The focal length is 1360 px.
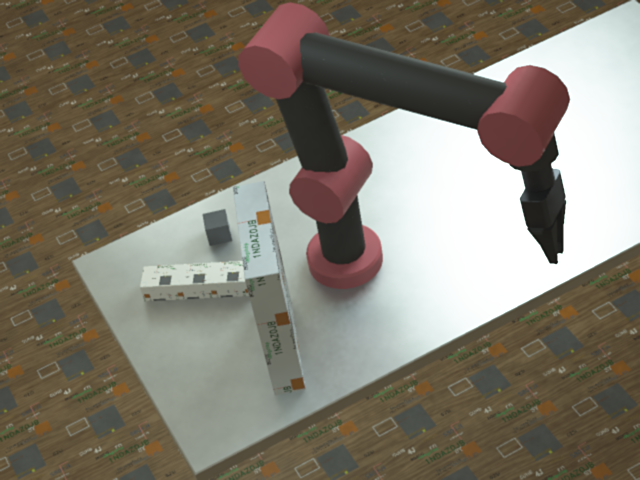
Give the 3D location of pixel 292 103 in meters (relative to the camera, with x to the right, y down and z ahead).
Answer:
(-0.041, -0.203, 2.027)

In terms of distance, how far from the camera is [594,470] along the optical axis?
2.938m

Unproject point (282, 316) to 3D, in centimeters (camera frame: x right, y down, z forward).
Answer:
(-5.5, 11.3, 200.6)

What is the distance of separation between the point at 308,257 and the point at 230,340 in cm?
19.4

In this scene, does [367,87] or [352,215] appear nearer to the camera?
[367,87]

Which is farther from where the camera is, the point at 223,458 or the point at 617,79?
the point at 617,79

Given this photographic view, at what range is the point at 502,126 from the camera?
1866 mm

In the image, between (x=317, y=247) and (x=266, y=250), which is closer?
(x=266, y=250)

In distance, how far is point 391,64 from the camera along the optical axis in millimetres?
1928

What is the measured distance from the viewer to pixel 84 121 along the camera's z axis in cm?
396.9

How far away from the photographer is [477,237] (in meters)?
2.312

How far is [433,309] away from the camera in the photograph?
2216 millimetres

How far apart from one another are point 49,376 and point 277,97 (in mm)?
1543

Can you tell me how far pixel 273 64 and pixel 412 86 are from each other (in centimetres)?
20.5

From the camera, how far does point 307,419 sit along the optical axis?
210.9cm

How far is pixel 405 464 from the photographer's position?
9.881 ft

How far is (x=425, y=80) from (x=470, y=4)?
227.0 cm
